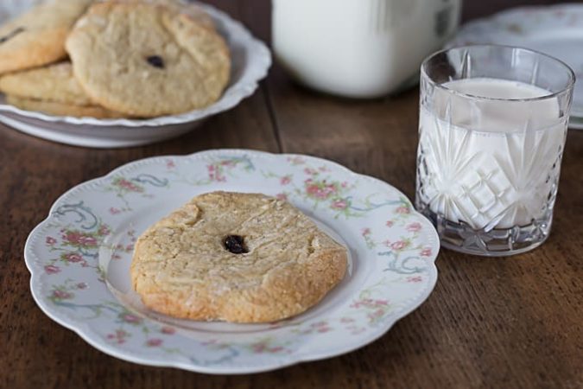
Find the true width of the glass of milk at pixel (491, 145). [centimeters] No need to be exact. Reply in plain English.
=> Just about 7cm.
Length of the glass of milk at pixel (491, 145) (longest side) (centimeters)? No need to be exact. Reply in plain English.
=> Approximately 10cm.
